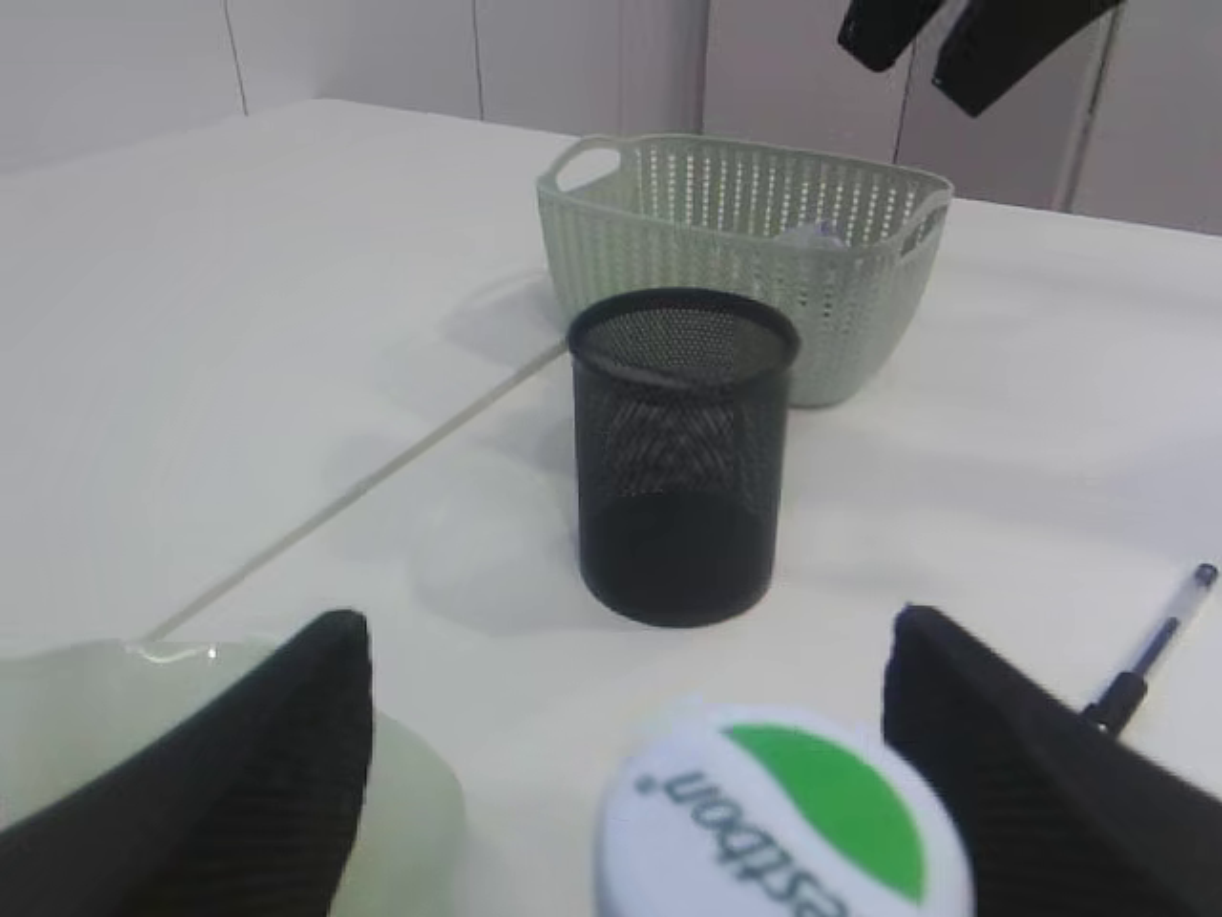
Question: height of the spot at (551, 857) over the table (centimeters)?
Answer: 0.0 centimeters.

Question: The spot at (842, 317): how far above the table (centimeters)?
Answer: 5.8 centimeters.

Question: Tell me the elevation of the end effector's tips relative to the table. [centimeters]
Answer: 16.0 centimeters.

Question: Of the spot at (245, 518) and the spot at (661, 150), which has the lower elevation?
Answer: The spot at (245, 518).

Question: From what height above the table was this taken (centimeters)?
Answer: 25.1 centimeters.

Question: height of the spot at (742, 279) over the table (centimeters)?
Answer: 7.4 centimeters.

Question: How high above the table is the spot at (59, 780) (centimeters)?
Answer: 3.2 centimeters.

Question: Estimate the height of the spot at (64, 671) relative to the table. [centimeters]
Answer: 5.3 centimeters.

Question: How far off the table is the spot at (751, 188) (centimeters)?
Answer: 6.8 centimeters.

